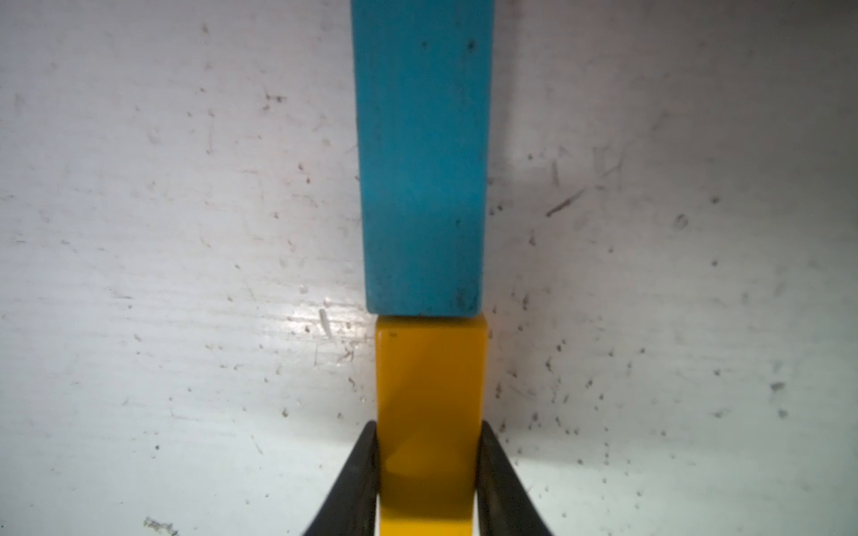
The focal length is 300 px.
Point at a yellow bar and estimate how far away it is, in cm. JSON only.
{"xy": [430, 352], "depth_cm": 7.9}
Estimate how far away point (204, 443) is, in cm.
10.9
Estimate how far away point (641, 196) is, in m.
0.081
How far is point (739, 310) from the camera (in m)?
0.087
